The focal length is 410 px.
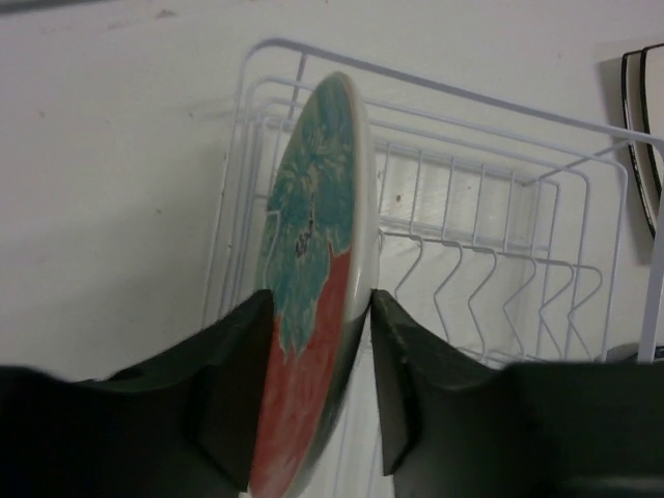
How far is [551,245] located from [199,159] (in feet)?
1.074

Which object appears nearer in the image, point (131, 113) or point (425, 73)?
point (131, 113)

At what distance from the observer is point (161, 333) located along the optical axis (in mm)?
316

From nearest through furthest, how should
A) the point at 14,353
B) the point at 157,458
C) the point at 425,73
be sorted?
the point at 157,458 < the point at 14,353 < the point at 425,73

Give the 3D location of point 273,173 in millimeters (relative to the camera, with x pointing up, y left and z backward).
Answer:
(65, 50, -327)

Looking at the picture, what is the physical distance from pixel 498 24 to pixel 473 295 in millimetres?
247

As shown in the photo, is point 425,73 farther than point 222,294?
Yes

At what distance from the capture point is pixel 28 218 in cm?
29.4

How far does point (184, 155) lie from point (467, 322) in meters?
0.282

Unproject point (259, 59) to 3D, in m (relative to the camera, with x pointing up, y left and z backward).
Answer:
(0.156, 0.060, -0.323)

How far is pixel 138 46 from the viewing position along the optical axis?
0.998 ft

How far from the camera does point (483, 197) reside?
1.210 feet

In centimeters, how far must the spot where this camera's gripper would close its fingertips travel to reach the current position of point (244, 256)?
19.0

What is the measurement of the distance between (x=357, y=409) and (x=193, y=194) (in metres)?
0.226

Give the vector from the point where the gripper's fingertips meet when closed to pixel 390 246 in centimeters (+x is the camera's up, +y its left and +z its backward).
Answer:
(2.4, -5.4, -20.2)

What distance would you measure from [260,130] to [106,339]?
7.97 inches

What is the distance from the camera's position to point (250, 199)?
0.326 metres

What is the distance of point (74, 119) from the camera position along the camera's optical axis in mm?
297

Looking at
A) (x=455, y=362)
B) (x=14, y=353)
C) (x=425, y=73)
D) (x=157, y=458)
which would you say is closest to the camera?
(x=157, y=458)

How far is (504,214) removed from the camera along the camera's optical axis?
1.227 ft

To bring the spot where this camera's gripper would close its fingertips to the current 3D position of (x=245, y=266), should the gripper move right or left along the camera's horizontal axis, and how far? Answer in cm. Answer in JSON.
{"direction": "left", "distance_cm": 6.6}

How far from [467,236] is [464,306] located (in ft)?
0.211

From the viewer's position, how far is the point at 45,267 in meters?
0.297

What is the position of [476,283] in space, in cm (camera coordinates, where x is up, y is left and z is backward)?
(-2.7, -13.0, -37.1)

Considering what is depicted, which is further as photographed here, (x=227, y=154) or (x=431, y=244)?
(x=431, y=244)

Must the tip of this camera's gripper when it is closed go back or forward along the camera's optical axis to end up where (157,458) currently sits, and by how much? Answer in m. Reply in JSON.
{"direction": "back", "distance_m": 0.096}

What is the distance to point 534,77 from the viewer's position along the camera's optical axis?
375mm
